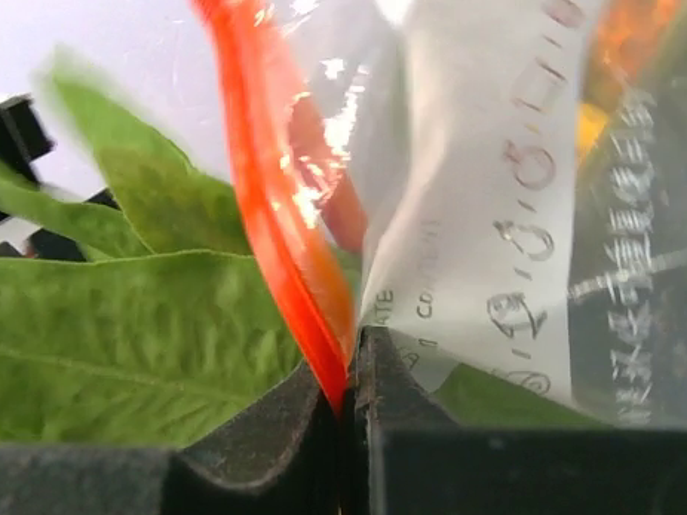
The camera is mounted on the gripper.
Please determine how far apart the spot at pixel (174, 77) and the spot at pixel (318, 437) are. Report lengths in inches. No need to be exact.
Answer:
22
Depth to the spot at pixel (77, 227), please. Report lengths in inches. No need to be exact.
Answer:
9
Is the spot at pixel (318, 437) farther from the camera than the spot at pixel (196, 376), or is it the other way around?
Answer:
spot at pixel (196, 376)
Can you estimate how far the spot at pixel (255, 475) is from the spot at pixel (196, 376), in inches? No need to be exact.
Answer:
5
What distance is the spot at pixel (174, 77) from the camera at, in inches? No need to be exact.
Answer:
23
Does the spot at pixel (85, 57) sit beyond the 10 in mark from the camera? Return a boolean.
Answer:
true
